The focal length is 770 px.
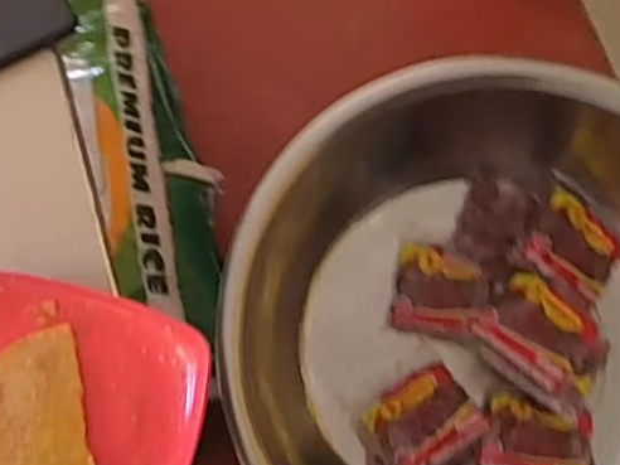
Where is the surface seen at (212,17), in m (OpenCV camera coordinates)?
(-0.289, -0.638, 2.265)

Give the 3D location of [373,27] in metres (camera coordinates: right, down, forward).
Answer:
(0.169, -0.547, 2.049)

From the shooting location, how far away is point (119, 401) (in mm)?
550

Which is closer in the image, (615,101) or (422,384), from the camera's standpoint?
(615,101)

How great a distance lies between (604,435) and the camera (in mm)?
1016

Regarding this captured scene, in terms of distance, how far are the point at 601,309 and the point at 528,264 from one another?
5.42 inches

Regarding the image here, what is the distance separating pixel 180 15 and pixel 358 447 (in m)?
1.69

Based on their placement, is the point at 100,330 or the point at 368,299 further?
the point at 368,299

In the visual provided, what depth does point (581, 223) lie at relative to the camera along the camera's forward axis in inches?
38.66

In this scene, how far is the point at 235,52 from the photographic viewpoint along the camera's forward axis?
228.3 cm

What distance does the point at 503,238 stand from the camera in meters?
1.00

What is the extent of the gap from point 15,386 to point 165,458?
0.12 metres

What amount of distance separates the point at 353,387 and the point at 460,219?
0.864ft

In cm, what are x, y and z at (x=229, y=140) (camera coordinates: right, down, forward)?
(-25.0, -28.7, 238.4)

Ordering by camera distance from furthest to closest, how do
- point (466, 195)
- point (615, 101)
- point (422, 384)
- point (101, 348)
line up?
point (466, 195), point (422, 384), point (615, 101), point (101, 348)

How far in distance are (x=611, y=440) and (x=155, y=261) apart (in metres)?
0.64

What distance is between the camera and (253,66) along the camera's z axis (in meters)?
2.27

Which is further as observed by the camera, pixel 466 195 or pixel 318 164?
pixel 466 195

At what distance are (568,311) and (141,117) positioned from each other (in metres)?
0.64

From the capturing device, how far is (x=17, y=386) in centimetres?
54.7

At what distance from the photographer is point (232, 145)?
2382 millimetres

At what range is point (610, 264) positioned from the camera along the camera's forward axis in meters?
0.98

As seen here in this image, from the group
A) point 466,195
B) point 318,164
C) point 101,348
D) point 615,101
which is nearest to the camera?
point 101,348
